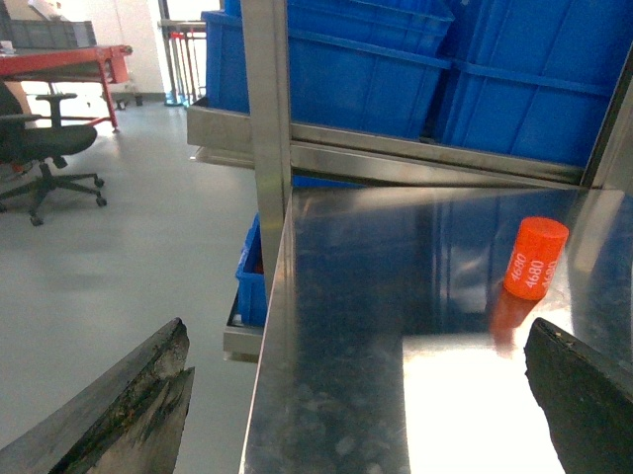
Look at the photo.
The photo places the surface at column 114, row 390 at a depth of 7.2 centimetres.
Going straight from the surface at column 558, row 252 to the surface at column 114, row 390 covers 44.8 centimetres.
Of the surface at column 462, row 43 and the surface at column 558, row 252, the lower depth value goes to the surface at column 558, row 252.
For the surface at column 357, row 452 versus the surface at column 320, row 376, closer to the camera is the surface at column 357, row 452.
